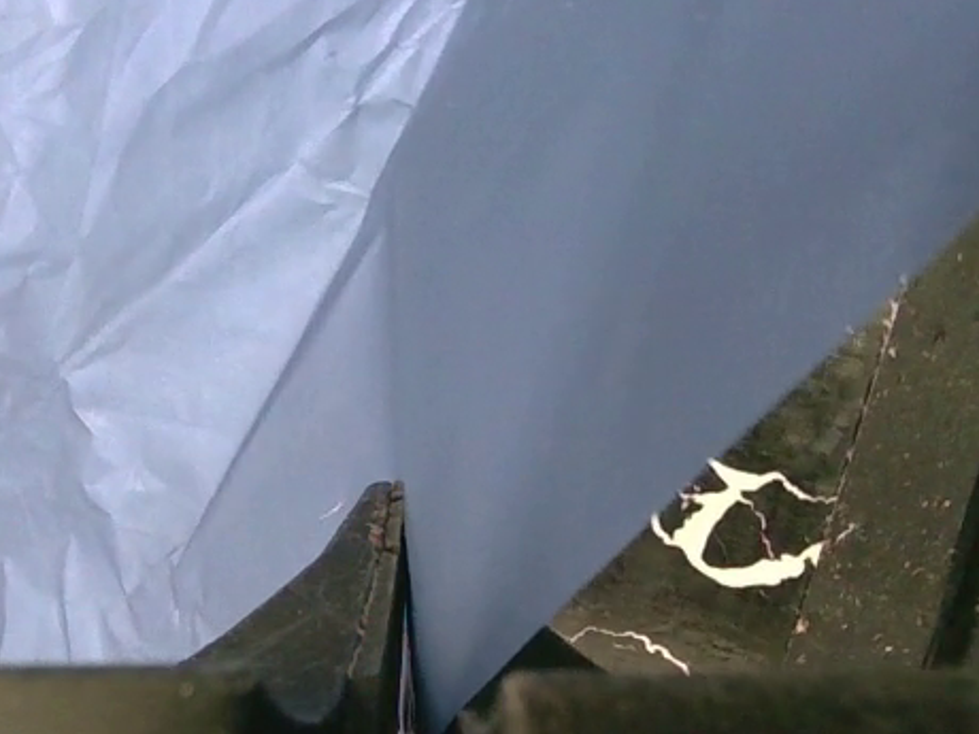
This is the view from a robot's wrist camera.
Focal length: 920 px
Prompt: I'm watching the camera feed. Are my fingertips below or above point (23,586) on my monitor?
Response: Above.

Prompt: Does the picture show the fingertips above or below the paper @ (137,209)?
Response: Below.

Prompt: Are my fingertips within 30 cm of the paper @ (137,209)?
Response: Yes.

